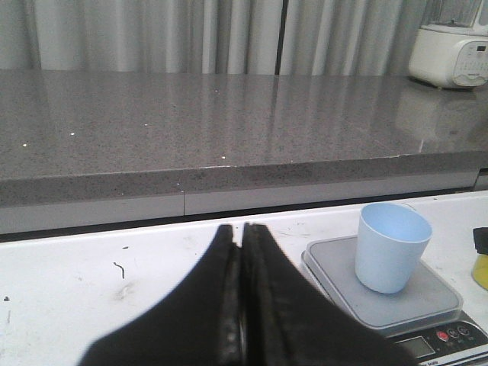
**Cropping away the half of the image without the part of the scale at (422,318), which half would be kept, right or left?
Options: right | left**
right

**Which direction of camera yaw, left or right, would take the scale at (422,318) farther from the middle of the image?
Options: left | right**
left

**For a narrow frame that holds only half the photo, right or left, which half should go in so the cup at (393,221) is excluded?
Options: left | right**
left

**After a vertical flip (top swapped with bottom), which half of the image would the white blender-like appliance at (450,52) be in, left or right?
Options: left | right**
right

**If the camera's view of one object were obstructed by the other after lining them up, which would be getting obstructed, the white blender-like appliance at (450,52) or the cup at (393,221)?
Options: the white blender-like appliance | the cup**
the white blender-like appliance

